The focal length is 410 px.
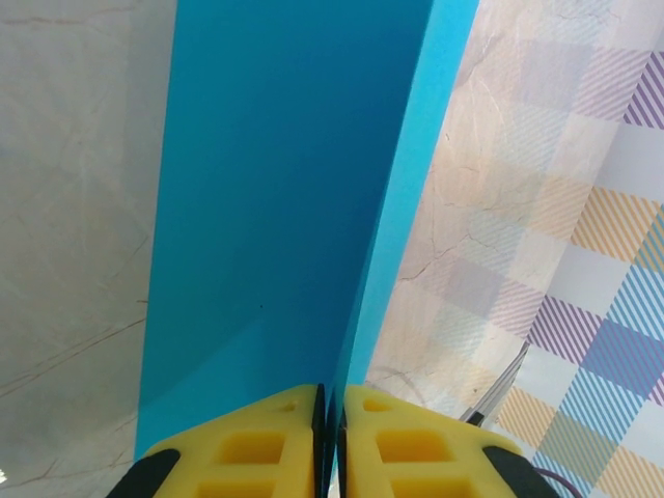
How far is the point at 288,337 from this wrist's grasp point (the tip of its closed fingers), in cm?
2.7

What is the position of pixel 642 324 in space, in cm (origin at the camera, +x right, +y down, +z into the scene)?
(44.0, 10.3, 56.0)

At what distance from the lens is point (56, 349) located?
71 millimetres

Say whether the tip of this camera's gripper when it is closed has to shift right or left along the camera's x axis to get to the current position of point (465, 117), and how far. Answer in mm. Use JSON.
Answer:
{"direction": "right", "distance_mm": 54}

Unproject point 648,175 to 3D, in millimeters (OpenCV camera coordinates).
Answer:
(424, -98, 530)

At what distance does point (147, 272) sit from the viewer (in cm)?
7.9

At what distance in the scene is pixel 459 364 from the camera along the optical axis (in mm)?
322

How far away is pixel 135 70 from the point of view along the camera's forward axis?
6.4 centimetres

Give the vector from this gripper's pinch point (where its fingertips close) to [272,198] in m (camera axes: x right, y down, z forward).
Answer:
(-0.013, -0.047, 0.002)

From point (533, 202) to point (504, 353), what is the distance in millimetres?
250

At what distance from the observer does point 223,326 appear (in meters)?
0.099

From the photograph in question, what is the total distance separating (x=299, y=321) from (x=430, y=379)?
185mm

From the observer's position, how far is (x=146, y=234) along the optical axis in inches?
2.99

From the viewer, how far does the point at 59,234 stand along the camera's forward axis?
6.4 cm

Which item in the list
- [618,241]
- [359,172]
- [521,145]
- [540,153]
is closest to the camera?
[359,172]

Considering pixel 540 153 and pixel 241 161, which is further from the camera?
pixel 540 153

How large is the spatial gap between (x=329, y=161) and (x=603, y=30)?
0.889 feet

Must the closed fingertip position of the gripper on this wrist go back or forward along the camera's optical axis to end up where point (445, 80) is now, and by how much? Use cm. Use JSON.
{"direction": "forward", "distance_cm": 3.9}

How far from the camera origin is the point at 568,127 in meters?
0.293

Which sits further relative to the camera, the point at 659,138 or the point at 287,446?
the point at 659,138

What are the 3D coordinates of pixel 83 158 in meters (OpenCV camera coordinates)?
(-0.038, -0.014, 0.063)

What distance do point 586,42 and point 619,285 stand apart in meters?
0.448

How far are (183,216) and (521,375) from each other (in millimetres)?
720

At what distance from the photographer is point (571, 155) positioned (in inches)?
13.33

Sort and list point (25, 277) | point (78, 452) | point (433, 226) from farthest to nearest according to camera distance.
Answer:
1. point (433, 226)
2. point (78, 452)
3. point (25, 277)

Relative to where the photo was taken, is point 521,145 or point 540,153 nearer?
point 521,145

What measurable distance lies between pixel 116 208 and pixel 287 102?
0.041 metres
